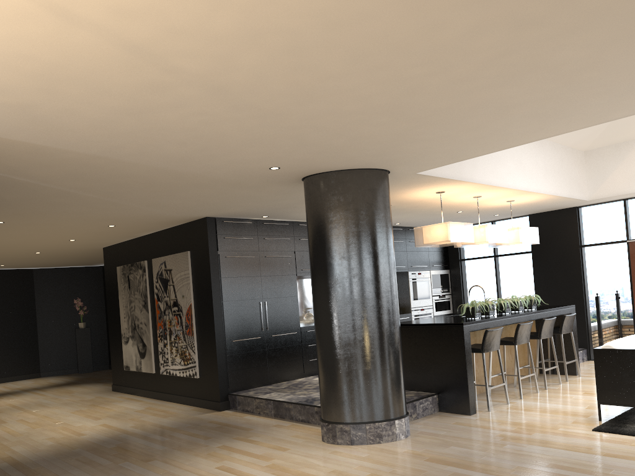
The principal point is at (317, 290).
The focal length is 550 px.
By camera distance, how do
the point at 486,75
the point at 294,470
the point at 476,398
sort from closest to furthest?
the point at 486,75 < the point at 294,470 < the point at 476,398

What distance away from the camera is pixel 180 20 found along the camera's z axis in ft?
7.77

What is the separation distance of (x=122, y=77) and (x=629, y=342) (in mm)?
5500

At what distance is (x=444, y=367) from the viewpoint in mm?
6506

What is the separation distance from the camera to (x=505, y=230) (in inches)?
303

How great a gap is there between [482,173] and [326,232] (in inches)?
98.7

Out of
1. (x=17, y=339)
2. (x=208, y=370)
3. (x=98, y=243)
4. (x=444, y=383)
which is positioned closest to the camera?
(x=444, y=383)

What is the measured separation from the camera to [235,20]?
7.86 feet

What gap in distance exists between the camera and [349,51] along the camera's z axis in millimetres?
2790

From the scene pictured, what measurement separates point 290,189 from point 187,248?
251 cm

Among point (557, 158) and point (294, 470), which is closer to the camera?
point (294, 470)

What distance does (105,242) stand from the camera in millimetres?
9706

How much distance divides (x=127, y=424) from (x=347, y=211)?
13.9 ft

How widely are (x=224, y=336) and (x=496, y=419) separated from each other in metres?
3.80

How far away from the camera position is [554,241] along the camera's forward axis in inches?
394

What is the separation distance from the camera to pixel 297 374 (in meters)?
8.61

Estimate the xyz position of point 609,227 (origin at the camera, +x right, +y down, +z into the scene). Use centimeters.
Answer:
(501, -109, 938)

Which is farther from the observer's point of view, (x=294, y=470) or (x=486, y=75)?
(x=294, y=470)

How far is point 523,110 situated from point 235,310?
5.00m

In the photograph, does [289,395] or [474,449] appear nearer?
[474,449]

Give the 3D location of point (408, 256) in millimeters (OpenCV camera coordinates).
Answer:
(1790, -669, 10714)

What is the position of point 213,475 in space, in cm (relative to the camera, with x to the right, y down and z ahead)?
(-92, 163, 481)

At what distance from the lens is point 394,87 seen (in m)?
3.34
